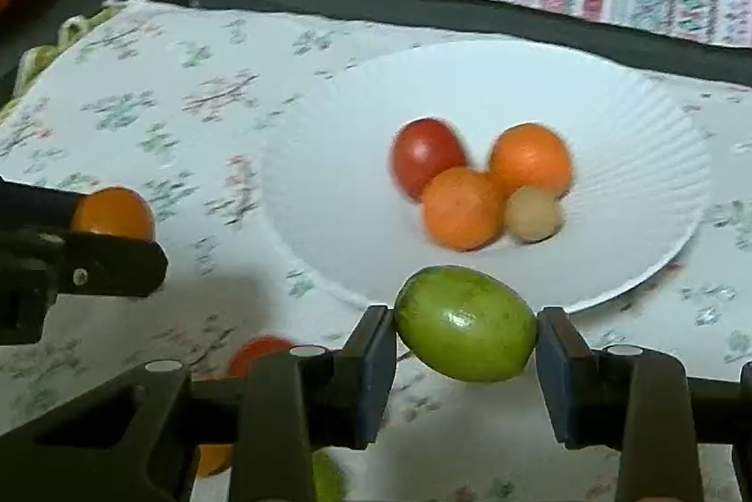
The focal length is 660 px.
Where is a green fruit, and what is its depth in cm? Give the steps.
Location: (468, 324)
Opposite edges: (440, 374), (489, 275)
Apparent size = sqrt((489 - 440)^2 + (374 - 275)^2) = 110 px
Actual size ≈ 2.4 cm
Depth = focal length * actual size / apparent size = 660 * 2.4 / 110 = 14.4 cm
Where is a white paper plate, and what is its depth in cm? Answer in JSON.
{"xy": [630, 119], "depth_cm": 33.5}
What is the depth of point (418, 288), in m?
0.140
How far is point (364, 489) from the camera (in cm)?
21.2
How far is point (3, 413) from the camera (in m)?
0.226
